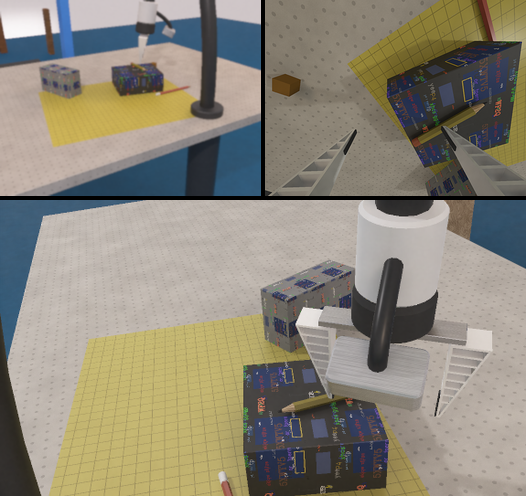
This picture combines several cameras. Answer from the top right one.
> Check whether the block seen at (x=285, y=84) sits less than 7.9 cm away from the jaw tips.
Nope
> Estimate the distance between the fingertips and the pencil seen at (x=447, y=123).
Approx. 58 mm
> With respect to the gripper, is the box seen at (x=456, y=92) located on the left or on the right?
Right
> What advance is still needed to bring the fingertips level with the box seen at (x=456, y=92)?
Approx. 9 mm
